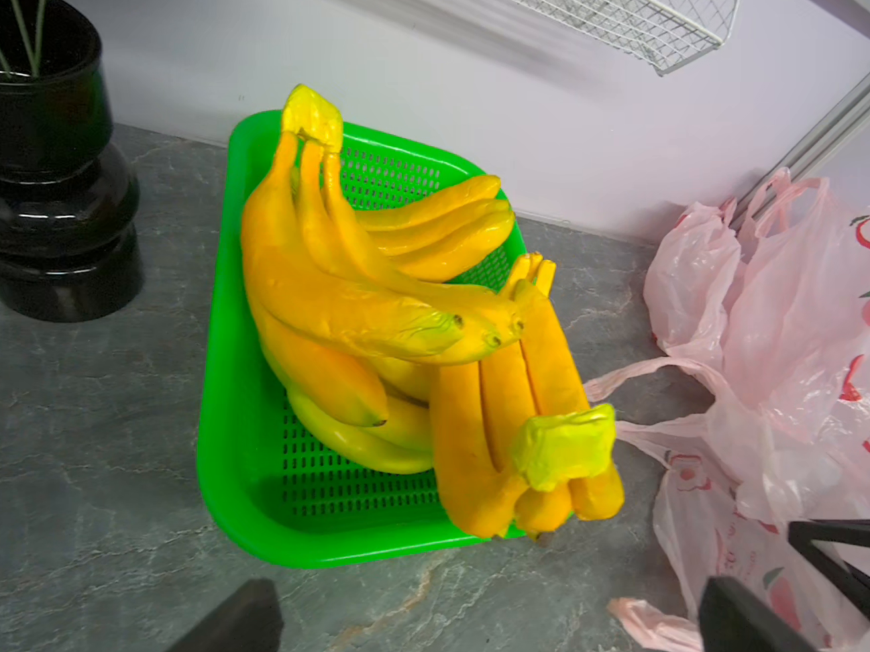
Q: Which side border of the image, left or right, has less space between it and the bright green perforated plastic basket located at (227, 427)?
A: left
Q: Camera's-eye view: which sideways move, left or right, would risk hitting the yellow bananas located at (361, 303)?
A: left
